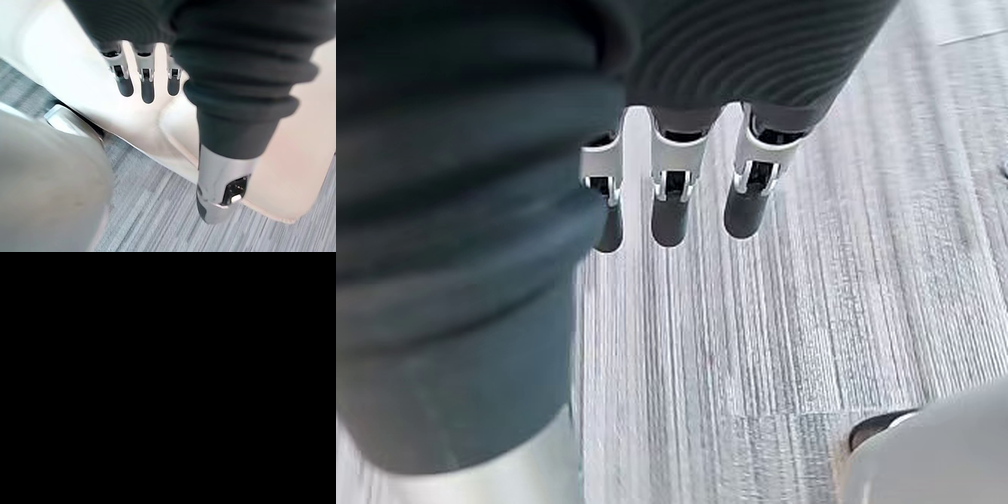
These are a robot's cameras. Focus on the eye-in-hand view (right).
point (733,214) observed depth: 19 cm.
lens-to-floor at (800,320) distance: 55 cm.
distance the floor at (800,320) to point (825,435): 13 cm.
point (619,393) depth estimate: 57 cm.
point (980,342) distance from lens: 49 cm.
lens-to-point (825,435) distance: 50 cm.
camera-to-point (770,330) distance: 55 cm.
